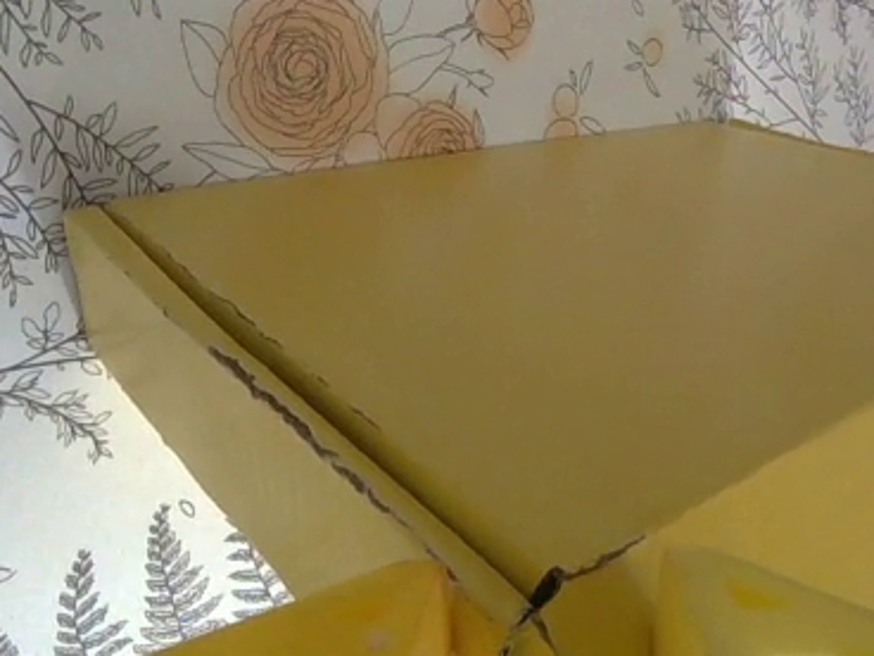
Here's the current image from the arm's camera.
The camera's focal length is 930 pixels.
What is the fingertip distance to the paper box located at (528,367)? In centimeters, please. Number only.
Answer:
3.7
